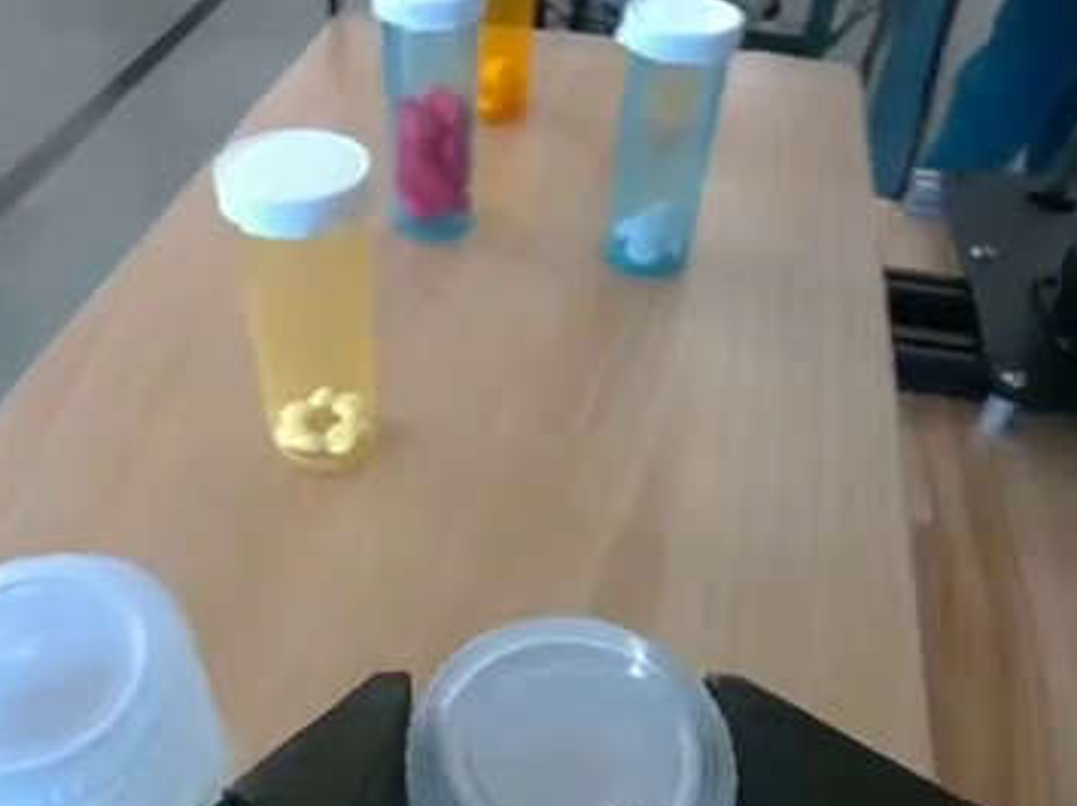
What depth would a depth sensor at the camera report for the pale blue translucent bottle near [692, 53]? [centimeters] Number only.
22.1
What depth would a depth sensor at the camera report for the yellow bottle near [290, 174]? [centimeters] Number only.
16.8
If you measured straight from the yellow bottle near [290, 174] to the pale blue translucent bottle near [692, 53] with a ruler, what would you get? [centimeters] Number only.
10.7
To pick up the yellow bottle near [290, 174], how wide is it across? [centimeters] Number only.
2.3
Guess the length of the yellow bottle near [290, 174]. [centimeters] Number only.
5.9
